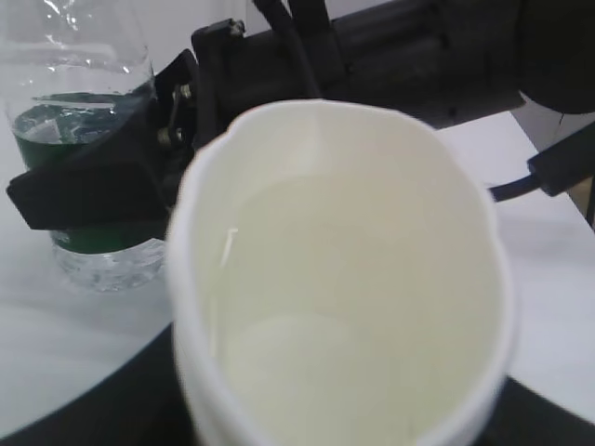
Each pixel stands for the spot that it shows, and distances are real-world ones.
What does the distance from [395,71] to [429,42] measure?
0.01 m

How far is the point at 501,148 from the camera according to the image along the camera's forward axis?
1.260ft

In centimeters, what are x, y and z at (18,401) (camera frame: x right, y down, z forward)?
(-10.0, 7.0, 16.5)

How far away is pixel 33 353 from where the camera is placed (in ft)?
0.60

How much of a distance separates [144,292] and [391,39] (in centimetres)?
15.5

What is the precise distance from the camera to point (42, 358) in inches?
7.18

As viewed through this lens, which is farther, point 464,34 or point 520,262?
point 520,262

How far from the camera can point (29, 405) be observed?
0.16 m

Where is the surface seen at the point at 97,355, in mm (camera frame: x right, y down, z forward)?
(-80, 59, 185)

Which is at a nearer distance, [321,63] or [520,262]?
[321,63]

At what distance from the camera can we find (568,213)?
0.30 meters

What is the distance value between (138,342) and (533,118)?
1530 millimetres

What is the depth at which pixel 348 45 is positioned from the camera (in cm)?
16.8

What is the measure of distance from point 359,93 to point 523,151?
26.3 cm

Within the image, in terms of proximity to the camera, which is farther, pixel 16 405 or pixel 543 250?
pixel 543 250

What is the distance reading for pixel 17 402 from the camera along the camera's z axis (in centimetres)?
16.5

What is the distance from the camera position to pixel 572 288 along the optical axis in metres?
0.23

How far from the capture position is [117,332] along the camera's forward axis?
19.6 centimetres

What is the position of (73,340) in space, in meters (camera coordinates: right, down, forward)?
(-0.092, 0.055, 0.191)
